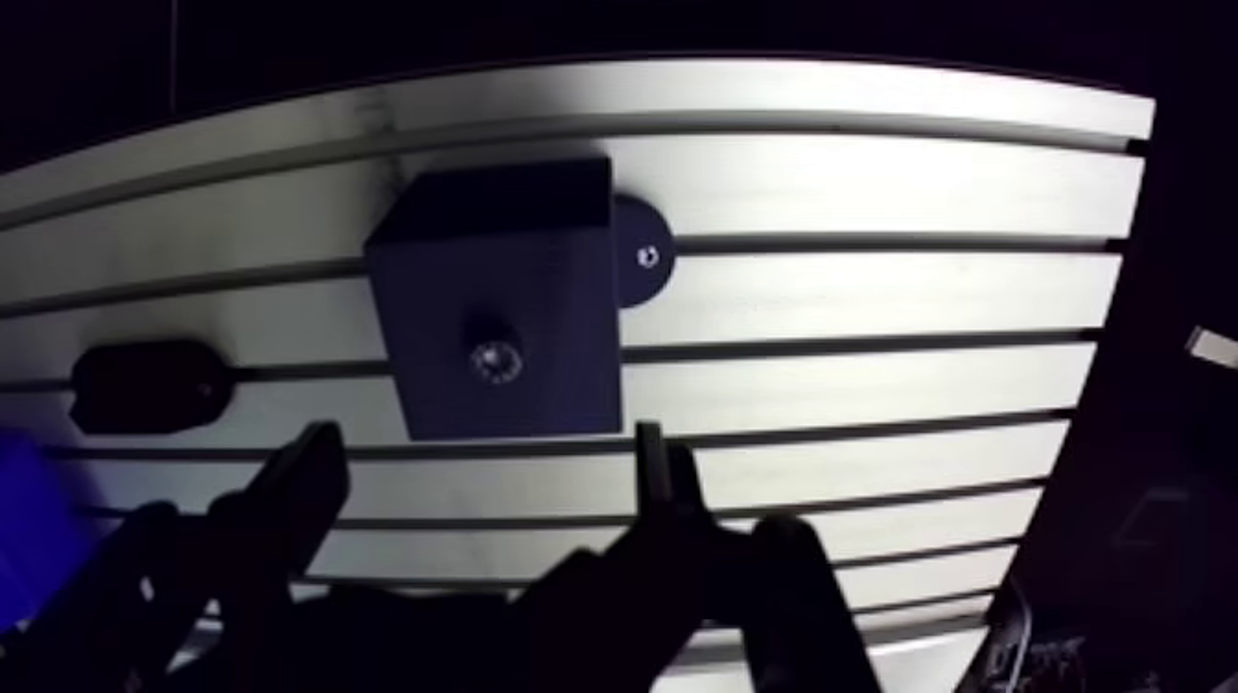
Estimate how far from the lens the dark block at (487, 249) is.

7.9 inches

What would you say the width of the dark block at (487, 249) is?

2.9 inches

